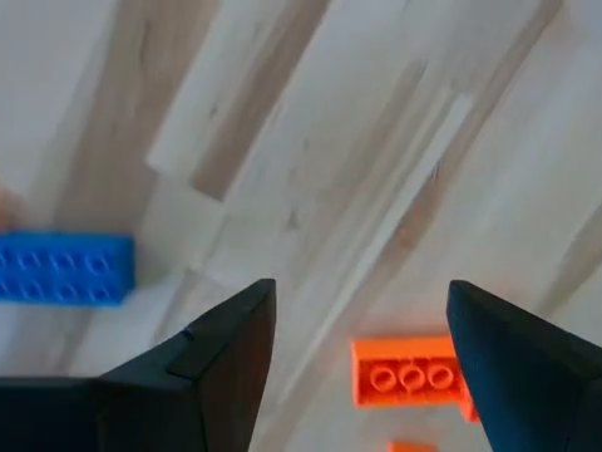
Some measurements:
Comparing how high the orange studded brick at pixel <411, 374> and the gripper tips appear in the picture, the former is lower.
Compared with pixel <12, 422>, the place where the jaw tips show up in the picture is higher.
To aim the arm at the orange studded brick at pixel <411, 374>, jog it 36 mm to the right and 104 mm down.
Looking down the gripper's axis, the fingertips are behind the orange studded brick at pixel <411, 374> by 97 mm.
